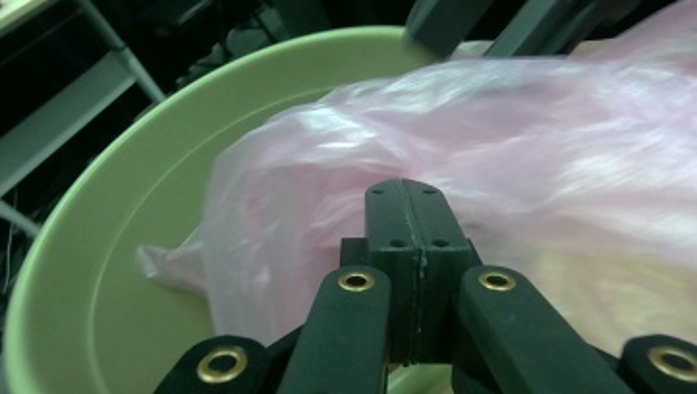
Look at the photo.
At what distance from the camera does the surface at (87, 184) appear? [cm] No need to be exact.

About 22 centimetres

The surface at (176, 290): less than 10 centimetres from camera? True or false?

False

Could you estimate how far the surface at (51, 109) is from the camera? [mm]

About 1688 millimetres

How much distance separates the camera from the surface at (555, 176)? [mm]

About 104 millimetres

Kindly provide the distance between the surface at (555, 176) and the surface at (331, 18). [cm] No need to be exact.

About 157 centimetres

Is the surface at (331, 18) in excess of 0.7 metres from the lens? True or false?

True

